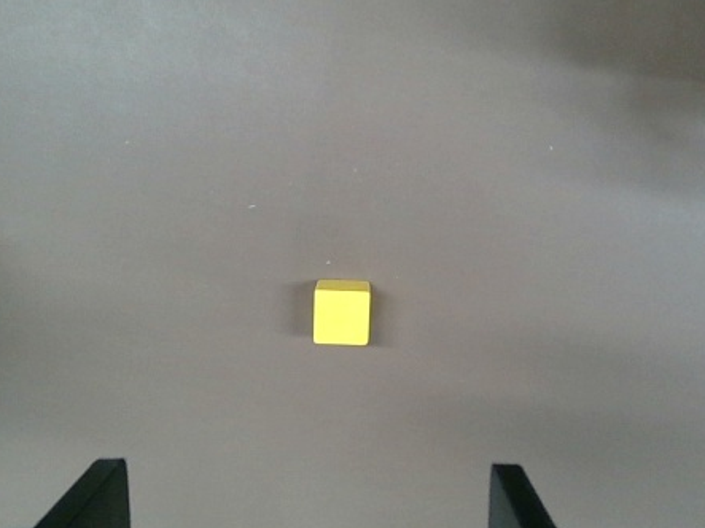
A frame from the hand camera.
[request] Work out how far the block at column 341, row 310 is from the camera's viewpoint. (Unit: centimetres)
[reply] 55.2 cm.
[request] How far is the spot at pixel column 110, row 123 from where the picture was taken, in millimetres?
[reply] 578 mm.
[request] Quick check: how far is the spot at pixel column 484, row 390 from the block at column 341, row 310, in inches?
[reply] 7.0 in.
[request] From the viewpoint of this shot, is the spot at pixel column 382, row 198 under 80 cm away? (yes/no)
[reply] Yes.
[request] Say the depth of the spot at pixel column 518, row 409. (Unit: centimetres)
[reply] 62.0 cm.
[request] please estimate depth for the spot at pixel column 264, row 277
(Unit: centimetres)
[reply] 60.1 cm.
